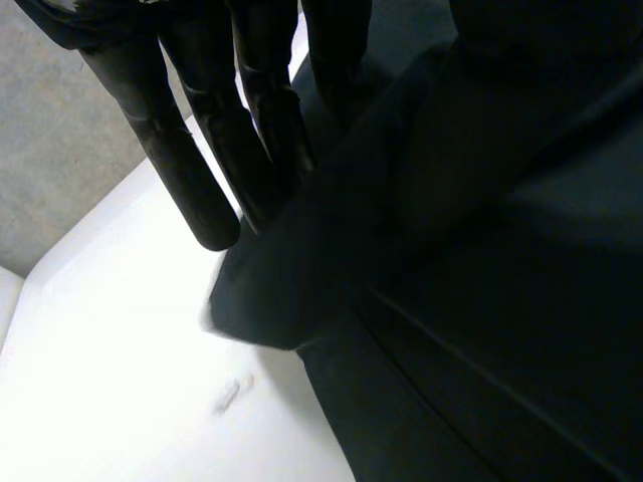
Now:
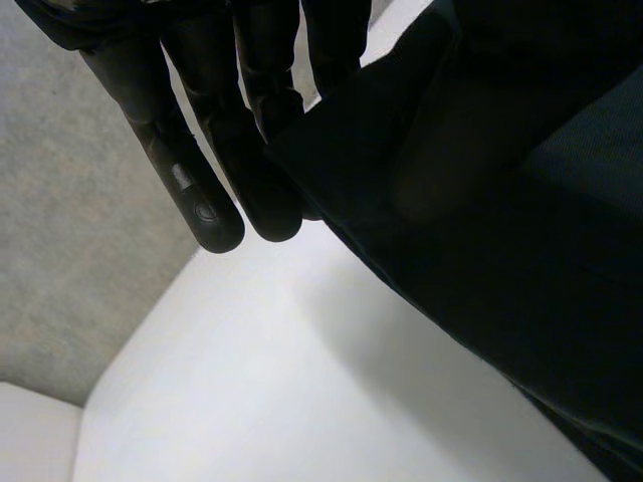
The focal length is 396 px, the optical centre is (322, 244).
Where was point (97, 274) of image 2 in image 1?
[53, 158]
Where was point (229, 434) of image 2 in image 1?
[152, 266]
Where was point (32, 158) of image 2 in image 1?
[0, 32]
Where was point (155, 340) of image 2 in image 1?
[100, 221]
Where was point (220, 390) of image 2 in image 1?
[150, 242]
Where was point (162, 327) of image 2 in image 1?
[108, 211]
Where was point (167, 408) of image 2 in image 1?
[104, 260]
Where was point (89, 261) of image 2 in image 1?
[46, 144]
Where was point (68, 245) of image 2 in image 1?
[28, 124]
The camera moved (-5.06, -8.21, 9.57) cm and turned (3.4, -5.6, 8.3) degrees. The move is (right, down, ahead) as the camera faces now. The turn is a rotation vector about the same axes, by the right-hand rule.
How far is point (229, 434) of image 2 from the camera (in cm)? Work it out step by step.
Match in image 1: (152, 266)
Lens distortion: small
Without the rotation = (152, 266) rotated by (-3.4, 5.6, -8.3) degrees = (201, 309)
Parallax in y = 309 − 434 = -125 px
Pixels from centre = 309 − 244 = 65 px
Depth = (focal length × move down − pixels from centre × move ahead) / parallax = (396 × (-8.21) − 65 × 9.57) / (-125) = (-3251.16 − 622.05) / (-125) = -3873.21 / (-125) = 31.0 cm
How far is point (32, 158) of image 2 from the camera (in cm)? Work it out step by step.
Match in image 1: (0, 32)
Lens distortion: small
Without the rotation = (0, 32) rotated by (-3.4, 5.6, -8.3) degrees = (44, 116)
Parallax in y = 116 − 158 = -42 px
Pixels from centre = 116 − 244 = -128 px
Depth = (focal length × move down − pixels from centre × move ahead) / parallax = (396 × (-8.21) − (-128) × 9.57) / (-42) = (-3251.16 − (-1224.96)) / (-42) = -2026.2 / (-42) = 48.2 cm
